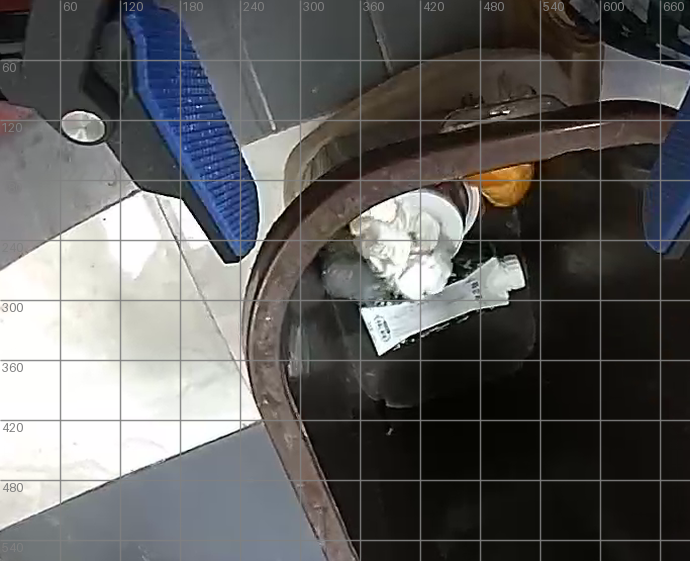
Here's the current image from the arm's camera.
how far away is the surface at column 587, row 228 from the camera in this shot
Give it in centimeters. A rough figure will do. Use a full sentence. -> The photo places the surface at column 587, row 228 at a depth of 39 centimetres.
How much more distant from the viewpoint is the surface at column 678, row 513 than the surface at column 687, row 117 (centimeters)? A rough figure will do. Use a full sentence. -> The extra depth of the surface at column 678, row 513 over the surface at column 687, row 117 is 22 centimetres.
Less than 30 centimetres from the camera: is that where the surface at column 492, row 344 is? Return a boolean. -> false
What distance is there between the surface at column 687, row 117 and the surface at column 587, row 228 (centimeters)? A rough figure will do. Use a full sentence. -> The straight-line distance between the surface at column 687, row 117 and the surface at column 587, row 228 is 32 centimetres.
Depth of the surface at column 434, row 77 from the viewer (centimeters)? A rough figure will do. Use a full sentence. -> The surface at column 434, row 77 appears at a camera distance of 50 centimetres.
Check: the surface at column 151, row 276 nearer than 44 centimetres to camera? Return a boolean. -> false
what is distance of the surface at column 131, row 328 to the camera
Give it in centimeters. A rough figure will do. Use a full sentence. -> The distance between the camera and the surface at column 131, row 328 comes out to 75 centimetres.
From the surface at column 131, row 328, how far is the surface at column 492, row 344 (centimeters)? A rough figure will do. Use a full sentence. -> The estimated distance from the surface at column 492, row 344 to the surface at column 131, row 328 is 45 centimetres.
